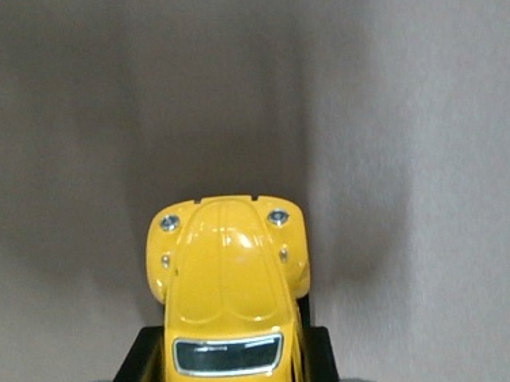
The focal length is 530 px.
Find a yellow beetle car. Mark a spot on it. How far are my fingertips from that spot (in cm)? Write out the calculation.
Where the fingertips would meet: at (235, 351), depth ~ 16.4 cm
Yellow beetle car: at (226, 256), depth ~ 14.0 cm
Forward = object depth - fingertip depth = 14.0 - 16.4 = -2.4 cm
Right of the fingertips ~ -0.1 cm
Down from the fingertips ~ -3.4 cm
Total distance = sqrt(forward**2 + right**2 + down**2) = sqrt((-2.4)**2 + (-0.1)**2 + (-3.4)**2) = 4.2 cm
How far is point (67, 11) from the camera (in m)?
0.155
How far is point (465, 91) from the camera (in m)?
0.154
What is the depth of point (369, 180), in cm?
16.0
